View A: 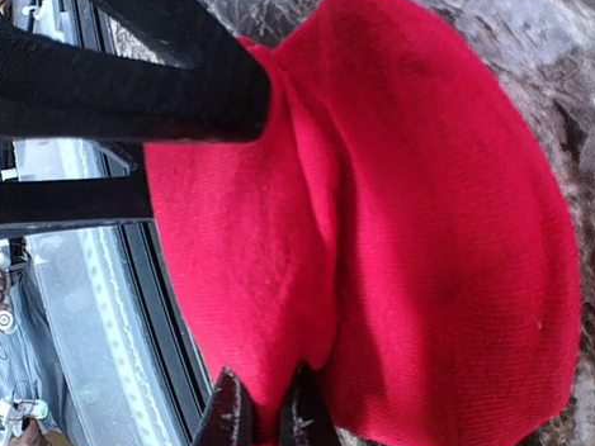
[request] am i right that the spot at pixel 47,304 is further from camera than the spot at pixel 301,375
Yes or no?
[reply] yes
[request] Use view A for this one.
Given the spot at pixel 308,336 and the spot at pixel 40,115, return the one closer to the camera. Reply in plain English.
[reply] Comparing the spot at pixel 308,336 and the spot at pixel 40,115, the smaller distance from the camera belongs to the spot at pixel 40,115.
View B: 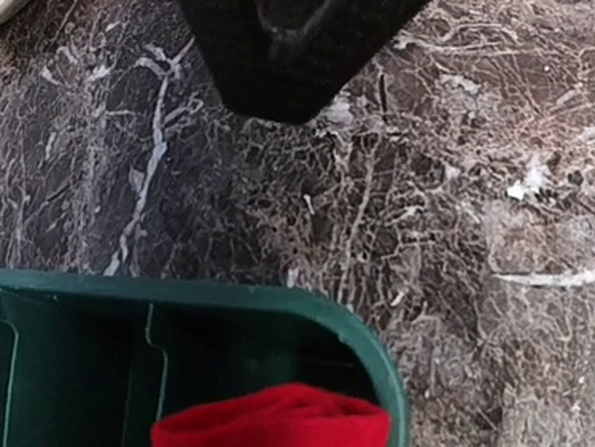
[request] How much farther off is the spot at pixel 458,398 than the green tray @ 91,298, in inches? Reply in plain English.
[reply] The depth offset of the spot at pixel 458,398 relative to the green tray @ 91,298 is 1.3 inches.
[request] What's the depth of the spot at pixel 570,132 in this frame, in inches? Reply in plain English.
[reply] Measured from the camera, the spot at pixel 570,132 is 7.2 inches away.
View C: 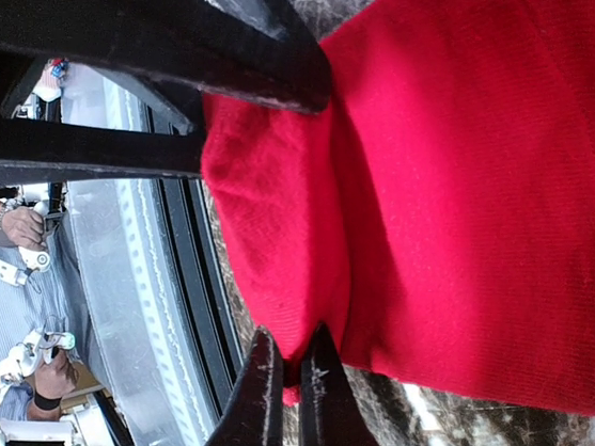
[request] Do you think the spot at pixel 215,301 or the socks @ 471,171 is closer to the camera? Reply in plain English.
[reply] Of the spot at pixel 215,301 and the socks @ 471,171, the one in front from the camera's view is the socks @ 471,171.
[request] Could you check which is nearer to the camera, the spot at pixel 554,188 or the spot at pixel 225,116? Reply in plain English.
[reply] Of the spot at pixel 554,188 and the spot at pixel 225,116, the one in front from the camera's view is the spot at pixel 554,188.
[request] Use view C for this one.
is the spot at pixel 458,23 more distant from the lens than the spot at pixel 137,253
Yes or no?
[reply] no
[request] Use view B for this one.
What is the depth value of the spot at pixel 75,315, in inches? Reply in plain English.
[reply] In camera coordinates, the spot at pixel 75,315 has a depth of 7.0 inches.
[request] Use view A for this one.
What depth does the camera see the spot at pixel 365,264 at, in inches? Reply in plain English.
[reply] The spot at pixel 365,264 lies at roughly 2.8 inches from the camera.
